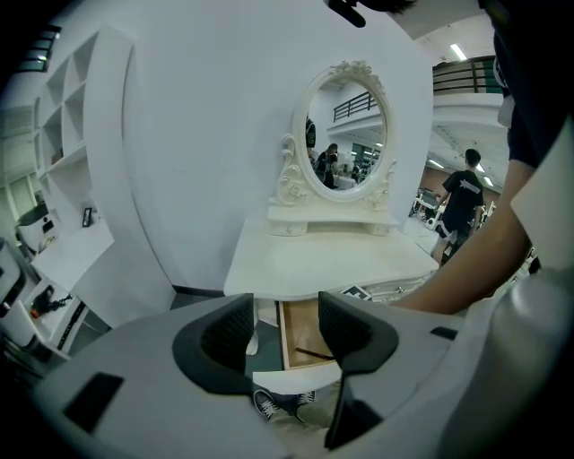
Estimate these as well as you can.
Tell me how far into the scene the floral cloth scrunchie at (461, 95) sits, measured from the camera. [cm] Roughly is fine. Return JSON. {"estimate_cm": null}
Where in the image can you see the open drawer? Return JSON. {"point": [300, 333]}
